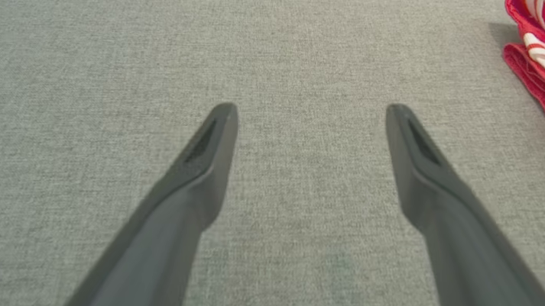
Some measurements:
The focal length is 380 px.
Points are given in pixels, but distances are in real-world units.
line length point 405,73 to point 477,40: 7 centimetres
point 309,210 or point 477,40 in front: Point 309,210
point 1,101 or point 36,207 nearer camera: Point 36,207
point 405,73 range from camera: 20 centimetres
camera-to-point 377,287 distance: 14 centimetres
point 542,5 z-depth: 19 centimetres
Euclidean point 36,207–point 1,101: 6 centimetres
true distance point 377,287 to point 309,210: 4 centimetres
